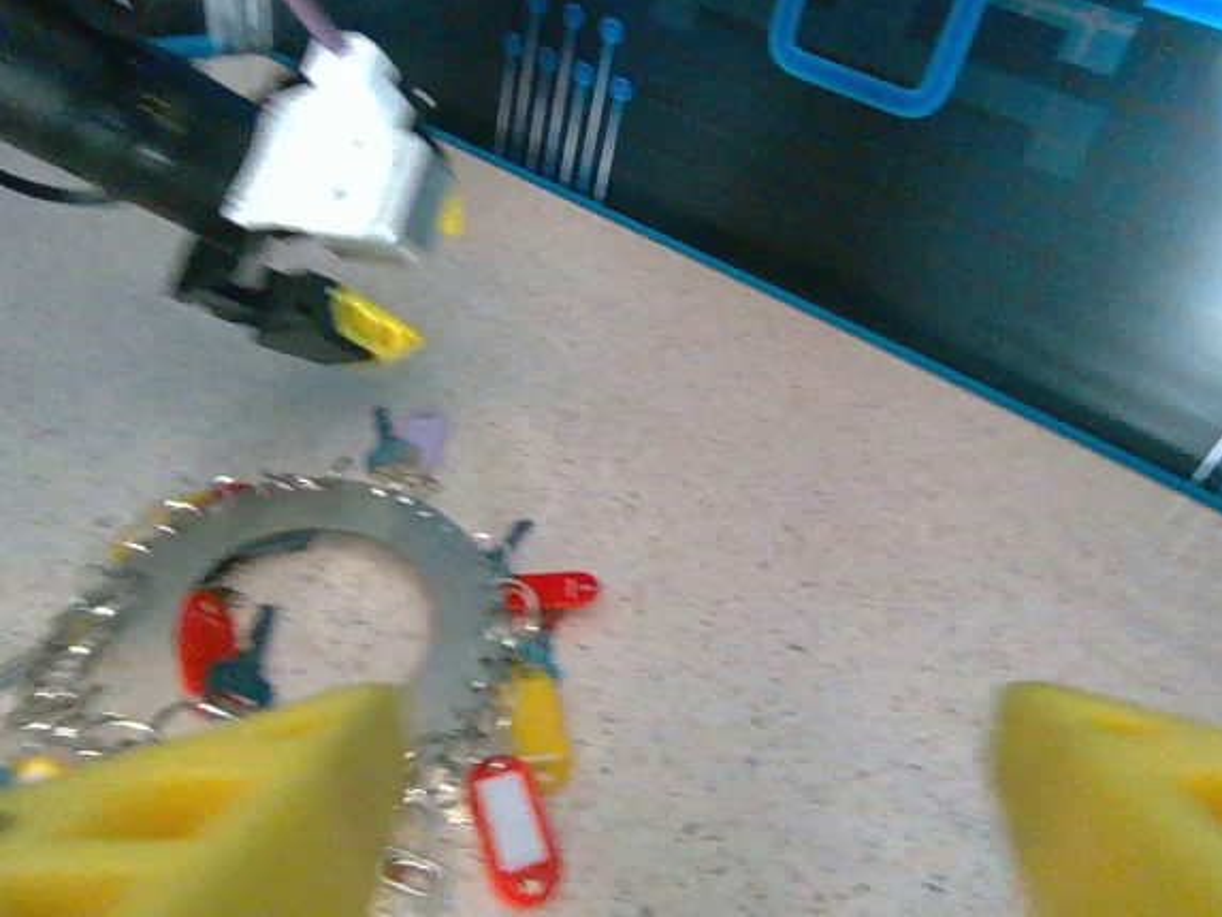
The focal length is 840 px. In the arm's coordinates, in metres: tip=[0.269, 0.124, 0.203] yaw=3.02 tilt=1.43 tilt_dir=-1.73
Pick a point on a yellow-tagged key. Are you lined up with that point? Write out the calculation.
Yellow-tagged key: at (527, 698)
Going straight down, the gripper lands: below the picture
Gap right in the picture ≈ -0.018 m
Gap up in the picture ≈ 0.135 m
Picture right, in the arm's axes = (cos(yaw), sin(yaw)) = (cos(3.02), sin(3.02)) = (-0.993, 0.121)
Picture up, in the arm's axes = (-sin(yaw), cos(yaw)) = (-0.121, -0.993)
Move = gap right × picture right + gap up × picture up = -0.018 × (-0.993, 0.121) + 0.135 × (-0.121, -0.993) = (0.002, -0.136) m
Target = tip + move = (0.269, 0.124) + (0.002, -0.136) = (0.271, -0.012) m
Distance to move = √(0.002² + (-0.136)²) = 0.136 m
Lined up (within 0.02 m)? 0.136 ≥ 0.02, so no
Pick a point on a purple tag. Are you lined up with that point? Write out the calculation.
Purple tag: at (423, 431)
Going straight down, the gripper lands: below the picture
Gap right in the picture ≈ -0.093 m
Gap up in the picture ≈ 0.277 m
Picture right, in the arm's axes = (cos(yaw), sin(yaw)) = (cos(3.02), sin(3.02)) = (-0.993, 0.121)
Picture up, in the arm's axes = (-sin(yaw), cos(yaw)) = (-0.121, -0.993)
Move = gap right × picture right + gap up × picture up = -0.093 × (-0.993, 0.121) + 0.277 × (-0.121, -0.993) = (0.059, -0.286) m
Target = tip + move = (0.269, 0.124) + (0.059, -0.286) = (0.328, -0.162) m
Distance to move = √(0.059² + (-0.286)²) = 0.292 m
Lined up (within 0.02 m)? 0.292 ≥ 0.02, so no
